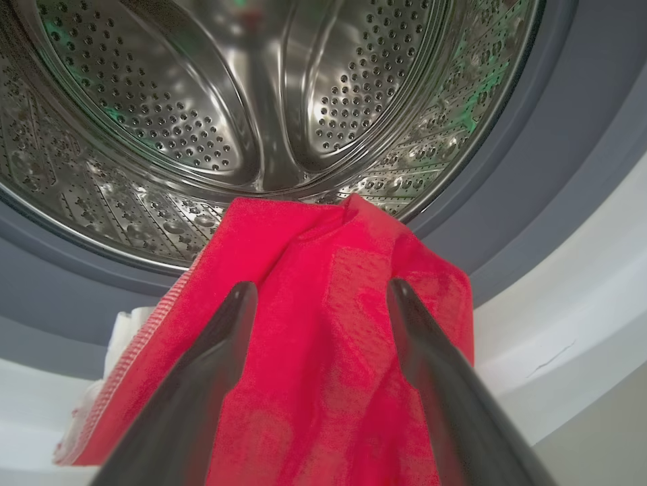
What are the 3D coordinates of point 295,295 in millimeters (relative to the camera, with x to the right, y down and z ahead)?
(-14, 25, 161)

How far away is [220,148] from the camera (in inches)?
17.95

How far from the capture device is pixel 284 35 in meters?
0.372

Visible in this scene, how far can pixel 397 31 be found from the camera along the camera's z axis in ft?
1.298

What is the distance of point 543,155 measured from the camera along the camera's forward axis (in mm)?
154

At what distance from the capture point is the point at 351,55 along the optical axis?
405mm

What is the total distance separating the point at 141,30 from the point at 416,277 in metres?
0.411

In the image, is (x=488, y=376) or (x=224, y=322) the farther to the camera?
(x=488, y=376)

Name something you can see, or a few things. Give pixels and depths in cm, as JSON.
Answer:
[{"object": "steel drum", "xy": [226, 101], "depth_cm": 42.1}]

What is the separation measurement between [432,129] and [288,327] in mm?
328

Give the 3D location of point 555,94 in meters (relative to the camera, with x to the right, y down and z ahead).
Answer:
(0.106, -0.068, 0.147)

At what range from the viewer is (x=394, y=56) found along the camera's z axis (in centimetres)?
41.3

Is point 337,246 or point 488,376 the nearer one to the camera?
point 337,246

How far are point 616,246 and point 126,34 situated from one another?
0.490 metres

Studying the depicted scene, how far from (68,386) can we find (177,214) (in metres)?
0.247

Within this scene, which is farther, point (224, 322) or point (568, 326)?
point (568, 326)

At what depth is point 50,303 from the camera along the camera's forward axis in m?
0.169

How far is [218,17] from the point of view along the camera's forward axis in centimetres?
36.1
